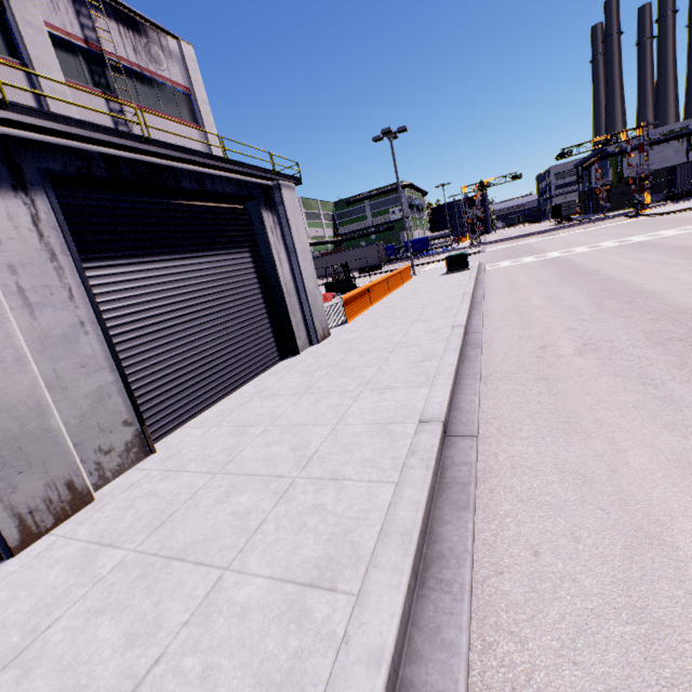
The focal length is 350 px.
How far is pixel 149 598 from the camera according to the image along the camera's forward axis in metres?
2.91

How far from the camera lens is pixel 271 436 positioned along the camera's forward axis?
5.34 m

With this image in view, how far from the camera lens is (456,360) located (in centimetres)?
668

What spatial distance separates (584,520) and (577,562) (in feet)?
1.54

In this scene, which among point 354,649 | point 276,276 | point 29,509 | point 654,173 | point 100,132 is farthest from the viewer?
point 654,173

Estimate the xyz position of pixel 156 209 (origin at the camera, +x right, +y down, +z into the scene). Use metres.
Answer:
(-3.64, -2.62, 6.63)

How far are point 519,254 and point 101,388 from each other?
92.9 feet

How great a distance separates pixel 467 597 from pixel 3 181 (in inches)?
264

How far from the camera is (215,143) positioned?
19.3m

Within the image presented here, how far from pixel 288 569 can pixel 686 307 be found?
371 inches

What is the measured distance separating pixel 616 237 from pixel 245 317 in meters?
25.9

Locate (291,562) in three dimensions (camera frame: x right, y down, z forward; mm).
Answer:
(-463, 1837, 2932)

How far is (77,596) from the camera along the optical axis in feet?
10.2

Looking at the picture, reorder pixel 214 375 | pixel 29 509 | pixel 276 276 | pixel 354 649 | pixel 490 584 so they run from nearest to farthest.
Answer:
pixel 354 649
pixel 490 584
pixel 29 509
pixel 214 375
pixel 276 276

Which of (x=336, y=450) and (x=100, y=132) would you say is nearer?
(x=336, y=450)

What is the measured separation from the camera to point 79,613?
2.92 meters

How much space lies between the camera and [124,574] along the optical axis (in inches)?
127

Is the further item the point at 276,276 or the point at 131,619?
the point at 276,276

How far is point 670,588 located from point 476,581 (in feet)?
4.10

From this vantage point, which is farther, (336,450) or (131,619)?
(336,450)

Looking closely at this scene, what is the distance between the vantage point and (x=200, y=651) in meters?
2.38

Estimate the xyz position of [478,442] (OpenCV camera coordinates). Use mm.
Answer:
(1696, 1239, 4430)

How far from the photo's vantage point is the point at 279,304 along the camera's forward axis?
385 inches
